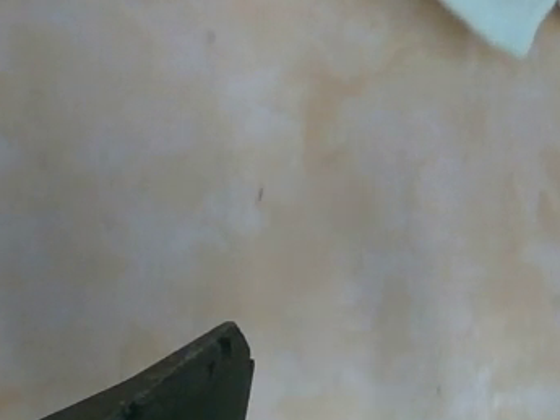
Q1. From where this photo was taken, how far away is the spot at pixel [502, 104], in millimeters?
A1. About 282 mm from the camera.

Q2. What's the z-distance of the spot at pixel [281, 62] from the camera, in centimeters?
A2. 27.4 cm or so.

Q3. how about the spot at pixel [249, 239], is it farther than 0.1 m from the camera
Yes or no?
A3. yes

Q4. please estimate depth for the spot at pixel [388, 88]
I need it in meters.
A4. Maybe 0.277 m.

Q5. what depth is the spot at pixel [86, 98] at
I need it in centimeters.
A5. Roughly 26.4 cm.

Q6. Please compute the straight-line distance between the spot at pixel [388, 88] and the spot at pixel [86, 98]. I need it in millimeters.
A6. Approximately 109 mm.

